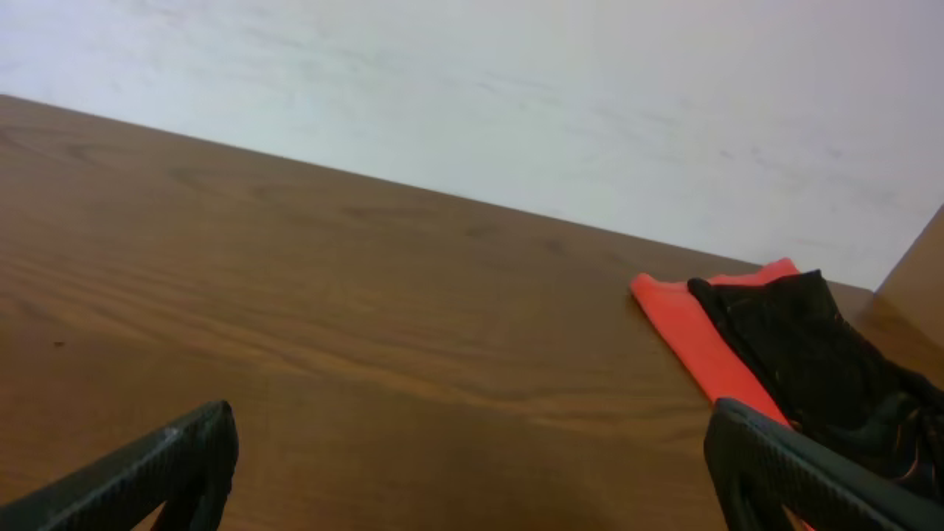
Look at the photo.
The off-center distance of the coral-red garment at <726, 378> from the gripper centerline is twenty-two centimetres right.
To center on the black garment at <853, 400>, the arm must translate right.
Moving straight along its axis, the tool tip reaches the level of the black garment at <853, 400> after twenty-three centimetres.
